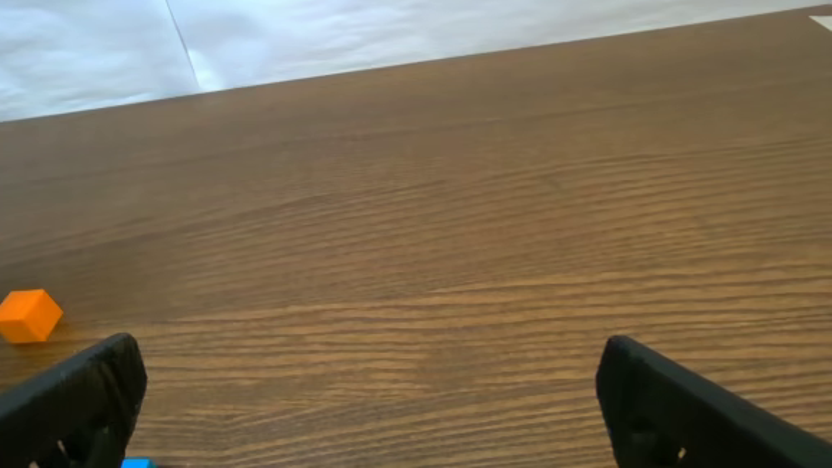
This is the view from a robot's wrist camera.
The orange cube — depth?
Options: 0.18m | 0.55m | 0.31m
0.31m
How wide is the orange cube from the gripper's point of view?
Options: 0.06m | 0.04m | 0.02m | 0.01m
0.04m
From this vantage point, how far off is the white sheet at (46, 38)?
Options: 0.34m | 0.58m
0.58m
